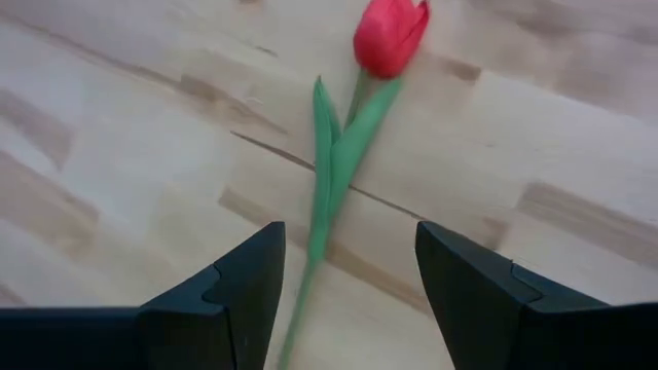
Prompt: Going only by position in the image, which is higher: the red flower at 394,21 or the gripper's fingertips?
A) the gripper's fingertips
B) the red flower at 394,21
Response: B

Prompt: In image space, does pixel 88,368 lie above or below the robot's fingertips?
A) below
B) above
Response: A

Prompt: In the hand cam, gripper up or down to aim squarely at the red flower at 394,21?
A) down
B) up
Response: B

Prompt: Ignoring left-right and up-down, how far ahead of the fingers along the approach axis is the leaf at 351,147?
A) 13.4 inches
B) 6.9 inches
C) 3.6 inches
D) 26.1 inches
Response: C

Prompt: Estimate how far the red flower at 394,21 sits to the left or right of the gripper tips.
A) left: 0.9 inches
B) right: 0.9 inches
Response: B

